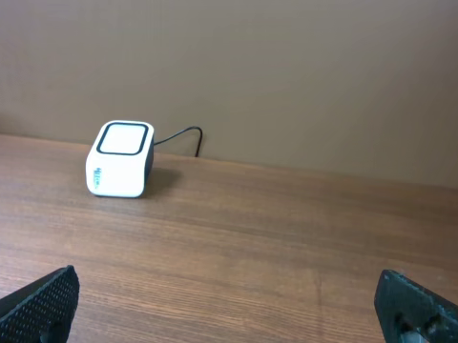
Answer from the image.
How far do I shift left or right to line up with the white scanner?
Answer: It comes to 0.16 meters to the left.
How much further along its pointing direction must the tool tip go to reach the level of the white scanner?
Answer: It's 0.36 meters.
